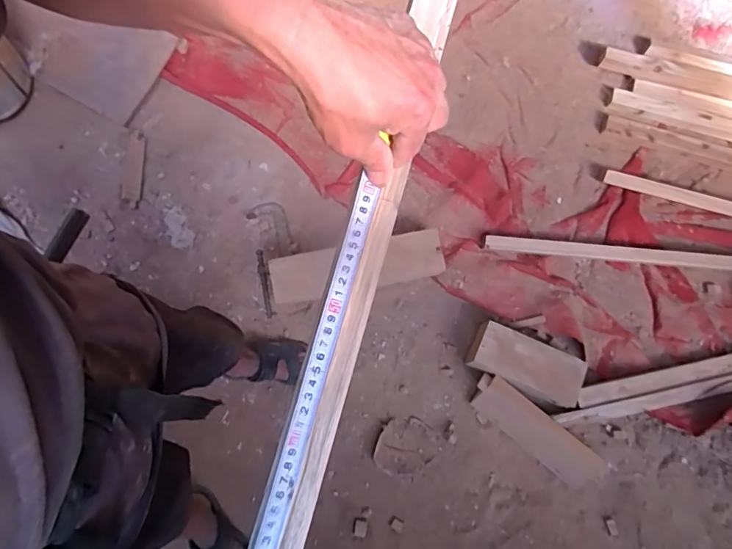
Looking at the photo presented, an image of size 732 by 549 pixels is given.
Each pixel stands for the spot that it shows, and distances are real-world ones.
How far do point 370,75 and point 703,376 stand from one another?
1352 millimetres

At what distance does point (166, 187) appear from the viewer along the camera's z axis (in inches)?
54.44

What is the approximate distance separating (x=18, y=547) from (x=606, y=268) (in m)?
1.388

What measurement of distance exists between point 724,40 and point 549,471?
4.739 feet

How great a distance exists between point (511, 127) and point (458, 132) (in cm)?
15.5

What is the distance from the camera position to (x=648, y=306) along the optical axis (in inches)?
50.83

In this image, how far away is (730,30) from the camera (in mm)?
1483

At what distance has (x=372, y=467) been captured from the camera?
1188 millimetres

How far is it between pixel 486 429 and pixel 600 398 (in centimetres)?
30.3

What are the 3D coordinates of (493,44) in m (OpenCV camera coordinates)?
(0.401, -0.725, 1.463)

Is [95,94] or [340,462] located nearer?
[340,462]

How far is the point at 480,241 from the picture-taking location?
130.4 centimetres

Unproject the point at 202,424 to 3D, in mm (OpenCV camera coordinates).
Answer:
(-435, 400, 1237)

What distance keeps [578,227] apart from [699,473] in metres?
0.709

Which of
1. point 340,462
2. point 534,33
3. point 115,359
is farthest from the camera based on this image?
point 534,33

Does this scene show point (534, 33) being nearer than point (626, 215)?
No

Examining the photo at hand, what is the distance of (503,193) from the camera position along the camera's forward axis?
1350 millimetres

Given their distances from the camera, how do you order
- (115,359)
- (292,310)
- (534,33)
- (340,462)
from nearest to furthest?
(115,359), (340,462), (292,310), (534,33)

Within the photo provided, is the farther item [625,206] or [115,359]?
[625,206]

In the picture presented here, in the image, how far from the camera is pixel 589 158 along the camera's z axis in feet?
4.555

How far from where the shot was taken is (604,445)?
1215mm

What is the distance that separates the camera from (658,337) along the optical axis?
1.270m

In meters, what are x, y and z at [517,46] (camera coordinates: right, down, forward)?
(0.478, -0.723, 1.473)
